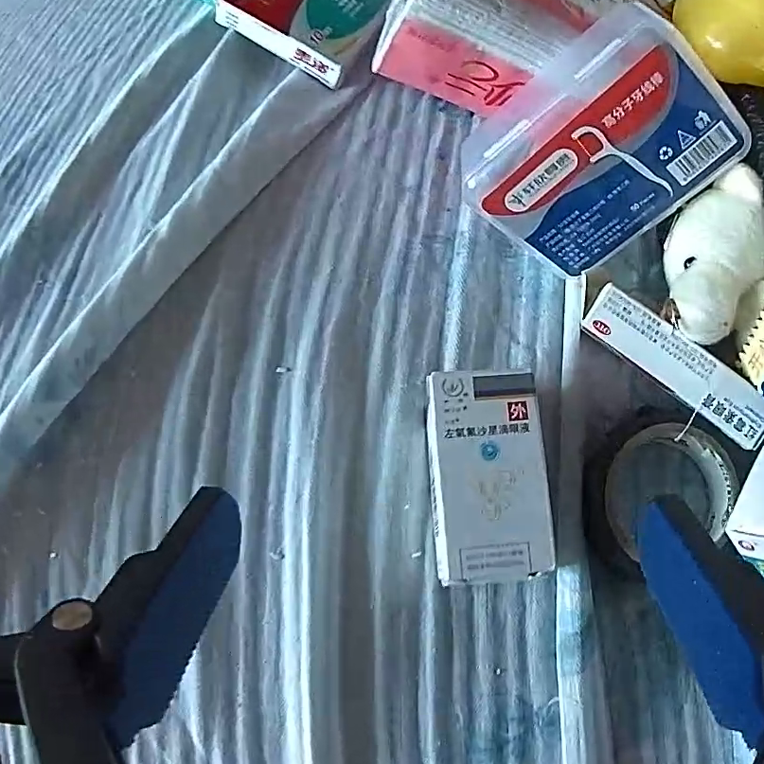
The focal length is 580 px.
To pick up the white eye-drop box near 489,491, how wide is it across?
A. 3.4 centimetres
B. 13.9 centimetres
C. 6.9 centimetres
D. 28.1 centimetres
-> A.
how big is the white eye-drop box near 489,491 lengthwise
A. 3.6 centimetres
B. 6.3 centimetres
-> B.
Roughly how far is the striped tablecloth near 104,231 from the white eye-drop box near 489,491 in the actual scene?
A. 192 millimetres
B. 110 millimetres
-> A.
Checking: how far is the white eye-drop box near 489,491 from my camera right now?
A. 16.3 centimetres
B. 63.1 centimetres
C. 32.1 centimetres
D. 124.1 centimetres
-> A.
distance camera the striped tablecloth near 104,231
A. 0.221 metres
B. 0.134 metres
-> A.
